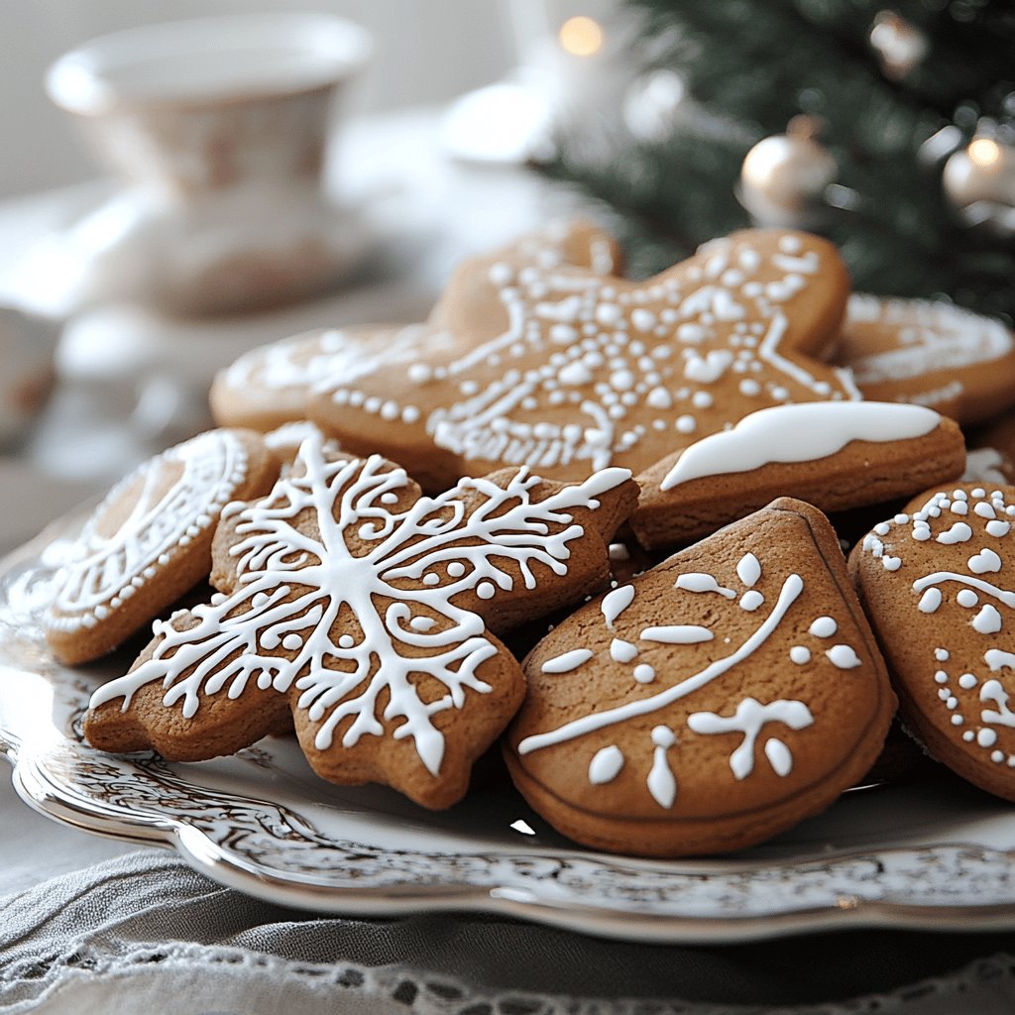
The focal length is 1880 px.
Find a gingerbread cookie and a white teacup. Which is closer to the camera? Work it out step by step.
Gingerbread cookie: at (369, 620), depth: about 29.0 cm
White teacup: at (211, 159), depth: about 47.6 cm
Comparison: 29.0 < 47.6
Answer: gingerbread cookie
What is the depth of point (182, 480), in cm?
33.1
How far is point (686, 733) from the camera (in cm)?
27.5
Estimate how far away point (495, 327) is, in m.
0.350
